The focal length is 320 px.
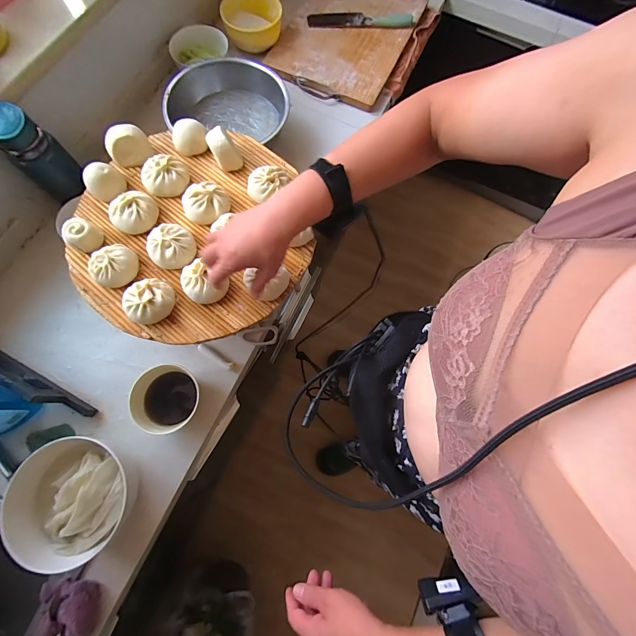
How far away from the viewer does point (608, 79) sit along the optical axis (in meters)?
0.178

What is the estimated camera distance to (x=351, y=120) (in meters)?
0.830

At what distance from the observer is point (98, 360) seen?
23.94 inches

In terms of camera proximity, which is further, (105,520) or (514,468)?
(105,520)

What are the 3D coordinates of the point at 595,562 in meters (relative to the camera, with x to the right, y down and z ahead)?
(0.135, 0.119, 0.156)

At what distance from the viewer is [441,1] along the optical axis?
94.2 cm

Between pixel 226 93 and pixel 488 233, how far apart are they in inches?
49.48

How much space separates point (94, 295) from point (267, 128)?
521mm

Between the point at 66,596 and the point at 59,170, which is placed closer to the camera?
the point at 66,596

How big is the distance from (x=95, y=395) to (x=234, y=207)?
0.428m

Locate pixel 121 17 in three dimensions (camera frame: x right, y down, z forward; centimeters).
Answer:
(-43.4, -66.6, 69.7)

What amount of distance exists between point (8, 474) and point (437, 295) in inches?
61.77

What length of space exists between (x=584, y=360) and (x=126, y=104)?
106.6 centimetres

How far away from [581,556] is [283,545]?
1285 mm

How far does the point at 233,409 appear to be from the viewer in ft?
2.128

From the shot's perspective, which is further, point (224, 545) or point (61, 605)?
point (224, 545)

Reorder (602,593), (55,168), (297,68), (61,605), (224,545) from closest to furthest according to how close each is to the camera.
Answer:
(602,593), (61,605), (55,168), (297,68), (224,545)

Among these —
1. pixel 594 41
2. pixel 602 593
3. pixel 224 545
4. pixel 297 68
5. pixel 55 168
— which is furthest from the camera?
pixel 224 545

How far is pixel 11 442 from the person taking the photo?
0.554m

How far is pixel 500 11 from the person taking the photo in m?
0.933

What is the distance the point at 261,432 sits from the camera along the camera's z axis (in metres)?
1.255

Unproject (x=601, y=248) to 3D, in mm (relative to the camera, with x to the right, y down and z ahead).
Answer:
(150, -37, 167)

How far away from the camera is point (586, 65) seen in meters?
0.191
